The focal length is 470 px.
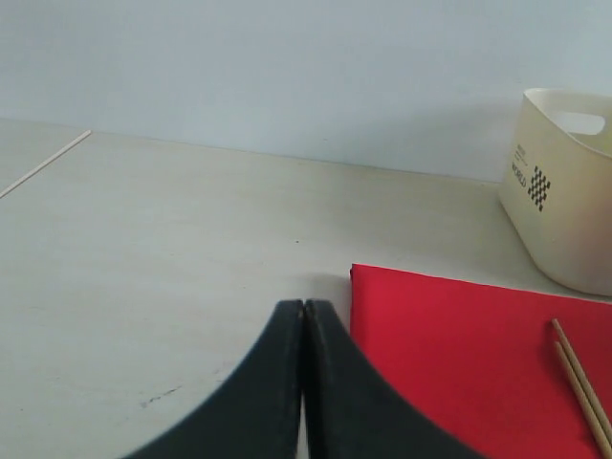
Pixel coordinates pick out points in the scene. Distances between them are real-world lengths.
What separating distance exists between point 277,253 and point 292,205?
0.08 metres

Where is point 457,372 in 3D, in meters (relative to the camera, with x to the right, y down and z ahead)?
(0.094, 0.101, 0.291)

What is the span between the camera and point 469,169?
0.54 m

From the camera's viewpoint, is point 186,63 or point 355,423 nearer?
point 355,423

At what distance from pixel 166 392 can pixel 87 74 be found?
0.41m

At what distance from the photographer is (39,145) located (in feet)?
1.78

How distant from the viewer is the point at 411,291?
0.35 meters

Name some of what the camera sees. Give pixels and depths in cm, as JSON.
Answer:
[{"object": "bare counter", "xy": [144, 249], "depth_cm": 38.9}]

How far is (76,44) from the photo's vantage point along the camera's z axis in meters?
0.53

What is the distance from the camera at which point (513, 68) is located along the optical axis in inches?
18.93

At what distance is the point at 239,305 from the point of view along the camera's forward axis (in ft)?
1.11

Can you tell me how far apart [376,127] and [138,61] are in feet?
0.91

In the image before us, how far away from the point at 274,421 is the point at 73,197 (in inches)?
17.38

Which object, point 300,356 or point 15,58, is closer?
point 300,356

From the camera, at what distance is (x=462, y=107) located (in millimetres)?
508

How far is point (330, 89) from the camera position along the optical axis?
0.52 metres

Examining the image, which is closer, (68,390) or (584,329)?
(68,390)

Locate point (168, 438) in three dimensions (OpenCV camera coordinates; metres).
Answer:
(-0.018, 0.030, 0.062)
